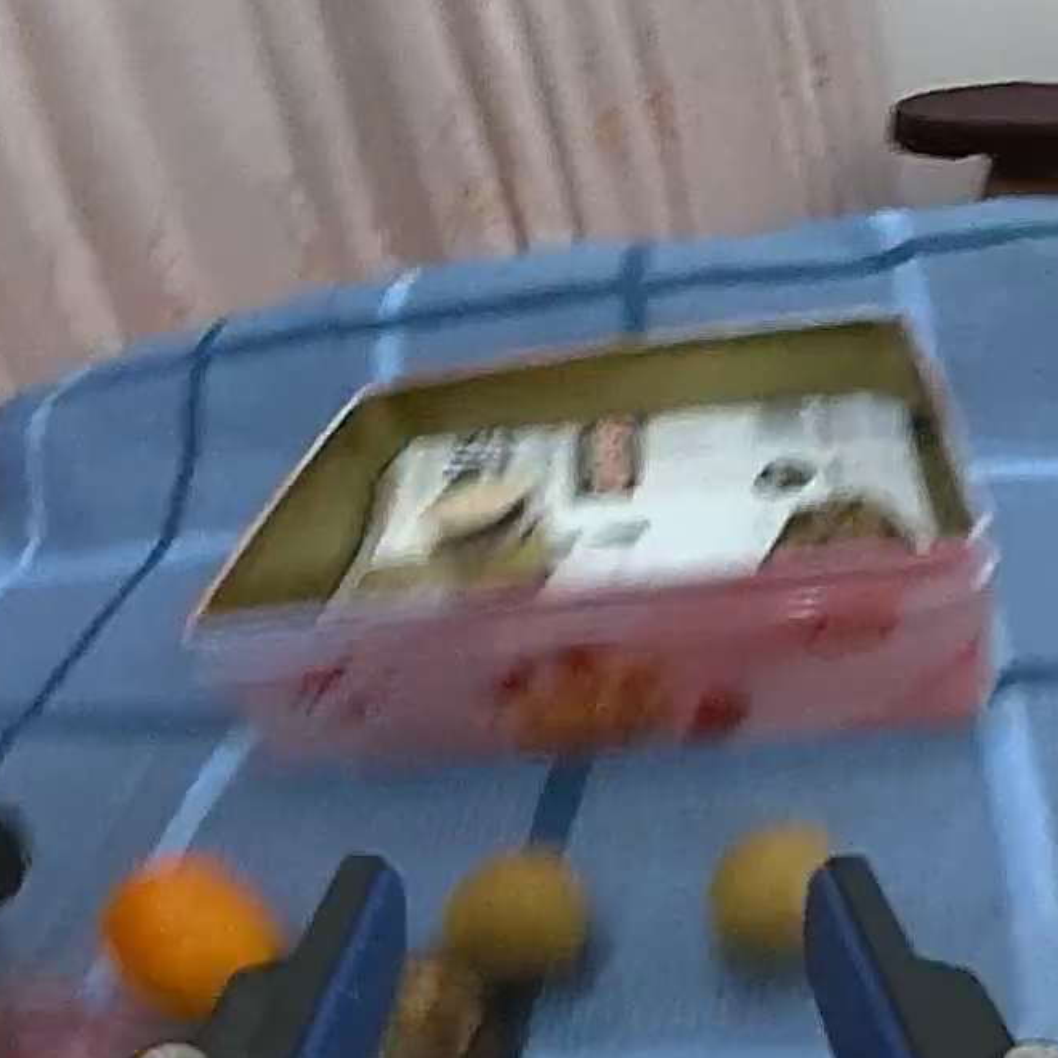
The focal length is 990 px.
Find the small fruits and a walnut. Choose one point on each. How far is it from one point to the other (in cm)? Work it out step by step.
Small fruits: at (520, 909), depth ~ 18.2 cm
Walnut: at (440, 1045), depth ~ 16.3 cm
Gap in the image plane ~ 2.5 cm
Depth gap = 18.2 - 16.3 = 1.9 cm
Distance = sqrt(gap in the image plane**2 + depth gap**2) = sqrt(2.5**2 + 1.9**2) = 3.1 cm
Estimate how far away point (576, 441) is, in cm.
35.6
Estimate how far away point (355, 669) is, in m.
0.236
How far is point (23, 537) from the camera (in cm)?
44.4
